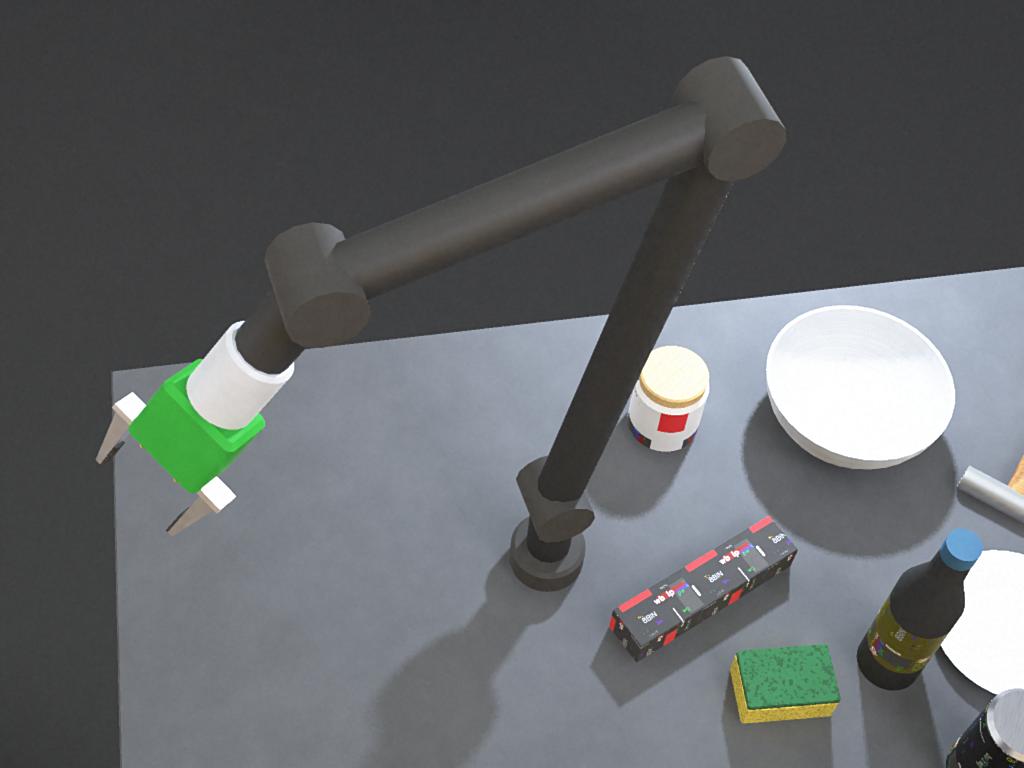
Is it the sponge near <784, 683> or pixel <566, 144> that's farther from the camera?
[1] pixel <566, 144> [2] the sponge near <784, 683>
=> 1
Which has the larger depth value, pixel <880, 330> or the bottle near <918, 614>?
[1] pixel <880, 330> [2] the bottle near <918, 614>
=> 1
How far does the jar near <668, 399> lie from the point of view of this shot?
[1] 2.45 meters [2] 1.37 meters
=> 2
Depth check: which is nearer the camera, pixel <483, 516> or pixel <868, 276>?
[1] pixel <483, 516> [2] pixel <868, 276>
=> 1
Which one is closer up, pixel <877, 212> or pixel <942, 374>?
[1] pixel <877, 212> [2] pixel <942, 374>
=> 2
